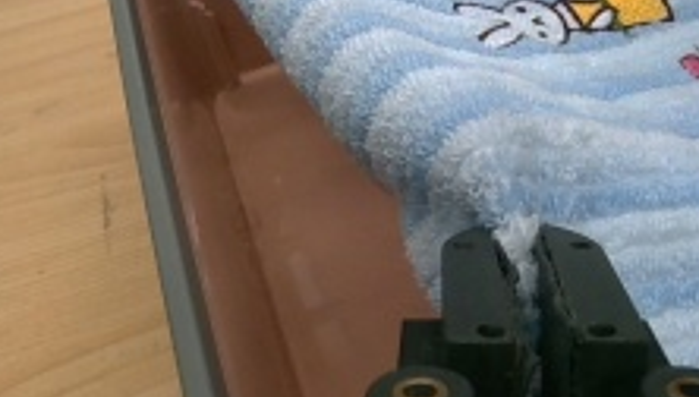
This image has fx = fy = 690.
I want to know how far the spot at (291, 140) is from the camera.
27.8 cm.
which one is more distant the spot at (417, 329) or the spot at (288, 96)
The spot at (288, 96).
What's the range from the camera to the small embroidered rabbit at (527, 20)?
16.9 cm.
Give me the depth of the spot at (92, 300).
24.5 cm.
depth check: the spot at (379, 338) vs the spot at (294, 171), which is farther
The spot at (294, 171).
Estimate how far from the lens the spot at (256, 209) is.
25.5 cm.
